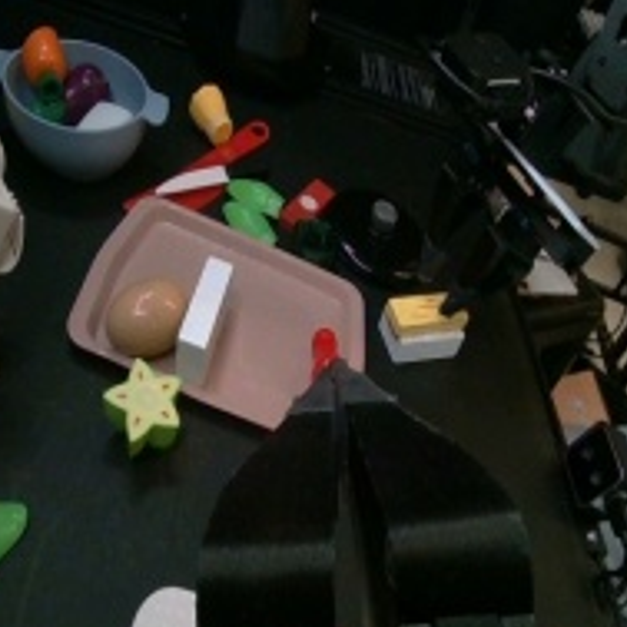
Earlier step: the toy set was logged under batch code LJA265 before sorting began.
Depth to pixel (154, 117), please. (Unit: centimeters) Tell me briefly. -> I'd say 53 centimeters.
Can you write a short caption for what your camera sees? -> A black gripper reaches over a dark table scattered with colourful toy food and kitchen items.
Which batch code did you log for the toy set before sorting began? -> The toy set was logged under batch code LJA265.
From the pink tray seen at (270, 320), how far is the yellow star seen at (140, 403) (centimeters)? Tell me briefly. -> Estimated: 14 centimeters.
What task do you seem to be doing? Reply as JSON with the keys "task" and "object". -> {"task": "picking up or placing an item at the tray", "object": "small red item at the gripper tips"}
Determine whether the pink tray seen at (270, 320) is positioned farther from the camera than the yellow star seen at (140, 403). Reply YES or NO. -> YES
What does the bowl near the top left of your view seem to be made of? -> It seems to be made of plastic.
How far is pixel (303, 164) from me, looking through this camera (centimeters)? Tell me briefly. -> Approximately 61 centimeters.
